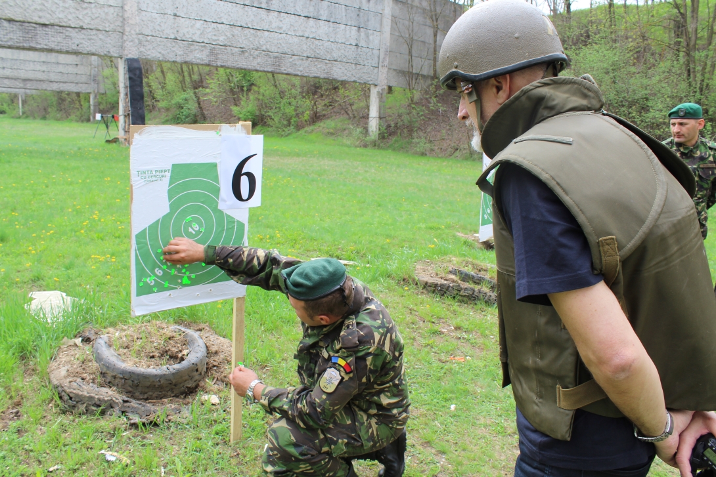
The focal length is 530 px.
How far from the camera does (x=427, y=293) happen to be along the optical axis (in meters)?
5.52

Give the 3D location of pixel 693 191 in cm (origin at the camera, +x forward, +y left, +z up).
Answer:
(155, -99, 14)

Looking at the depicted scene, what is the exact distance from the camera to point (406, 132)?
23.2 meters

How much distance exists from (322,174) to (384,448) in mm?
11700

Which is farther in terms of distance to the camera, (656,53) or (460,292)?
(656,53)

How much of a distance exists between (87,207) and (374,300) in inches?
281

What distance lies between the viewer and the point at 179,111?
3538 cm

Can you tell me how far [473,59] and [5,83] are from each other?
124ft

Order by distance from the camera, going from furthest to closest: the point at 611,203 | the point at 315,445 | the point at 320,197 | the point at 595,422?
the point at 320,197
the point at 315,445
the point at 595,422
the point at 611,203

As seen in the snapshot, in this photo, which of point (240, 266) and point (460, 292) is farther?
point (460, 292)

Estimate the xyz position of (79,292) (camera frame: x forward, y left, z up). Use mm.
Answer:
(4473, 2360, -462)

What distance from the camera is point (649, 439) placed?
1.31 meters

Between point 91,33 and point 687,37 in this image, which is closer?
point 91,33

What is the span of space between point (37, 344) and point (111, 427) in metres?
1.02

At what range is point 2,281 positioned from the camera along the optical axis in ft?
16.4

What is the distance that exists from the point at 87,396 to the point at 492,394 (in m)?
2.64

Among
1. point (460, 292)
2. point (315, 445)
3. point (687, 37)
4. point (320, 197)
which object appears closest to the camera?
point (315, 445)

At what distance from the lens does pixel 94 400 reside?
3061 mm

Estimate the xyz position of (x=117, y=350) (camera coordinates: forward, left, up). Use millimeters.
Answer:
(3340, 1525, -712)

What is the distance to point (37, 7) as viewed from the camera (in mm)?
12703

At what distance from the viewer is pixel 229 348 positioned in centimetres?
388

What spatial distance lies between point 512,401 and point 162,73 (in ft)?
127

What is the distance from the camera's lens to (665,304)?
4.07 feet
